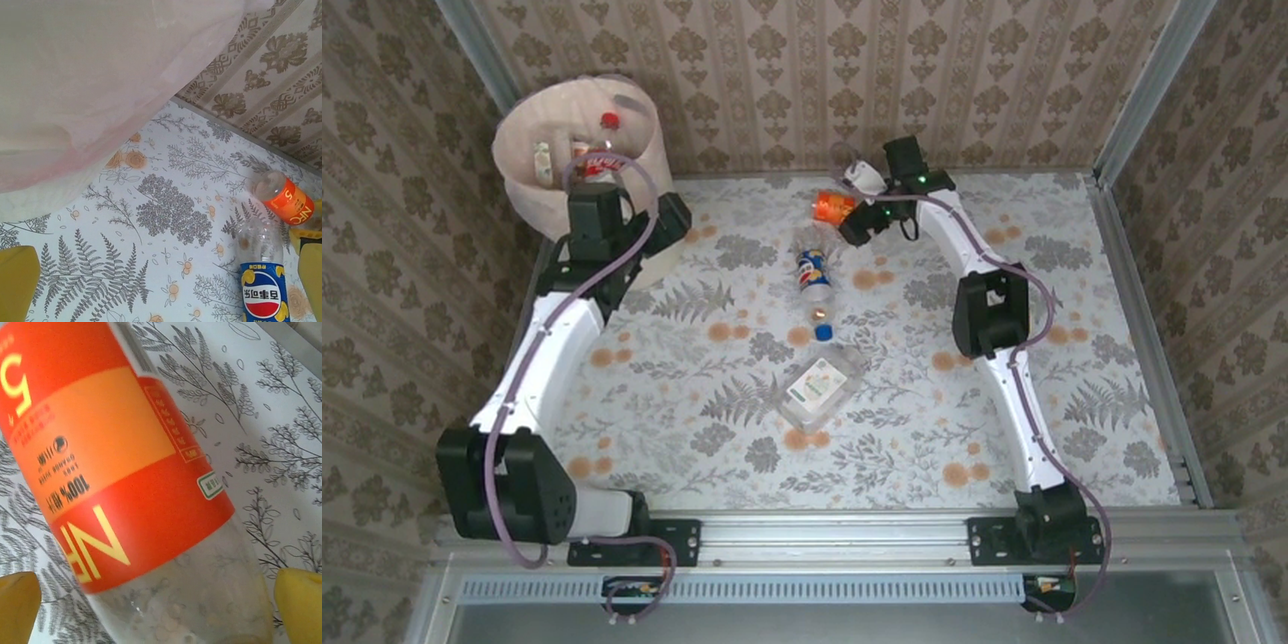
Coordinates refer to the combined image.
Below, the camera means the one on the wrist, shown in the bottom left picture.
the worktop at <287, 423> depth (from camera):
0.14m.
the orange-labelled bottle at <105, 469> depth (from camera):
0.07m.
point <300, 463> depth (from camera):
0.13m.
